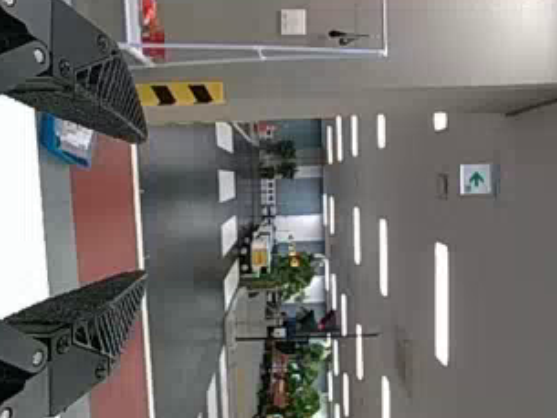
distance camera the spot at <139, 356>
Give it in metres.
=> 2.92
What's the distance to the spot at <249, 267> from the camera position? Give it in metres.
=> 9.31
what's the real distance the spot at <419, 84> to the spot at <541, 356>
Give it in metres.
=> 1.96
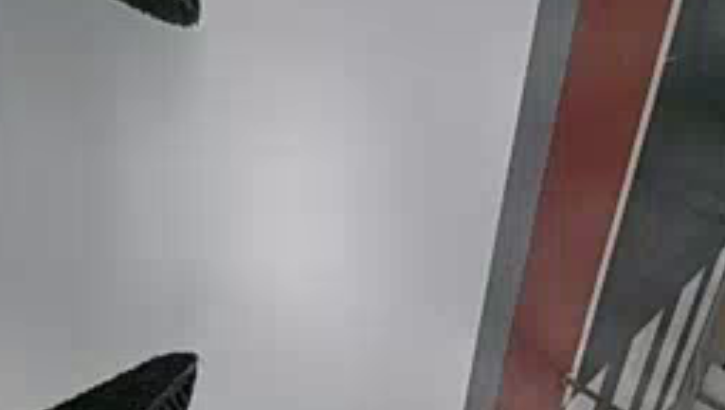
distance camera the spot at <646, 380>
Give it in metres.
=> 5.14
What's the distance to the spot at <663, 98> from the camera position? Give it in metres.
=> 2.91
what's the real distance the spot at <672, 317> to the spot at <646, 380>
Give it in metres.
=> 0.62
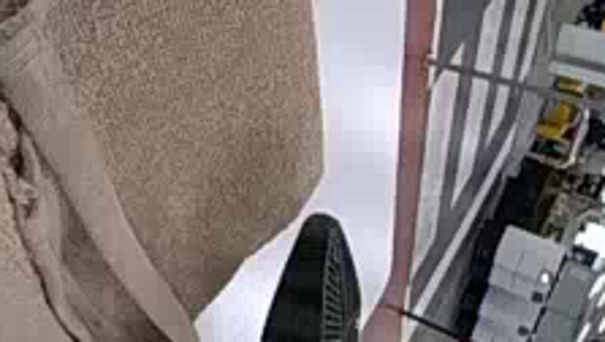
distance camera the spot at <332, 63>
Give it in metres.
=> 0.43
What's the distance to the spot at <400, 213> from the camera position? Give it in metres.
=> 4.25
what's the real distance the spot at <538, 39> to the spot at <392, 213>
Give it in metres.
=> 6.84
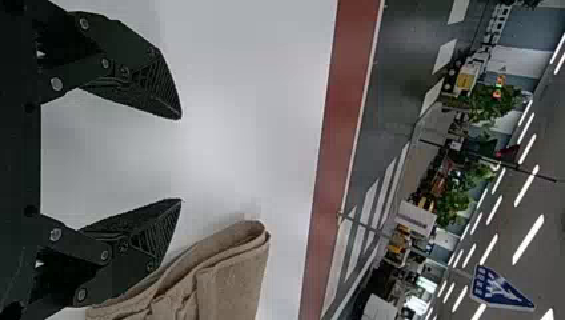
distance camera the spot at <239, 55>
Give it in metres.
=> 0.29
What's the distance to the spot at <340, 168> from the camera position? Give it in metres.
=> 3.19
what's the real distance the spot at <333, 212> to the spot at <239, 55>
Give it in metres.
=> 3.41
